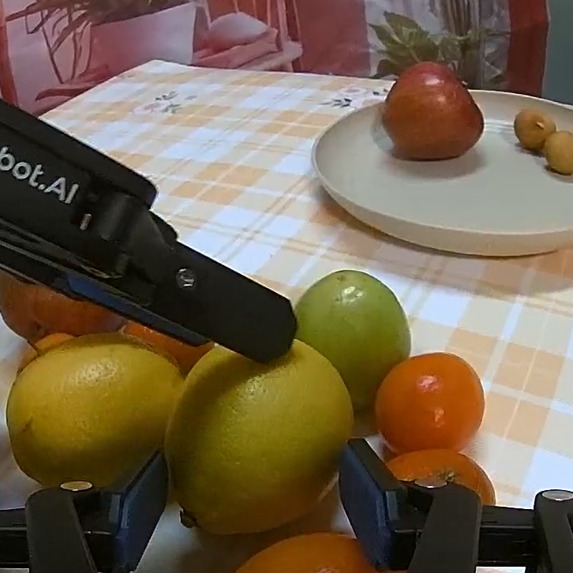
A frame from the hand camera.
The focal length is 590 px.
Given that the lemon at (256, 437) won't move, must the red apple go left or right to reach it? left
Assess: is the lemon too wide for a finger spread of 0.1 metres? no
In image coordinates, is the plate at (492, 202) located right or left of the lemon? right
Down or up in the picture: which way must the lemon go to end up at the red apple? up
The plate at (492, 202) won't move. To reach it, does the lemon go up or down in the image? up
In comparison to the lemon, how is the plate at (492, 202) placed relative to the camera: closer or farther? farther
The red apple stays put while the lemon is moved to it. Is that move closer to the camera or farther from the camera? farther
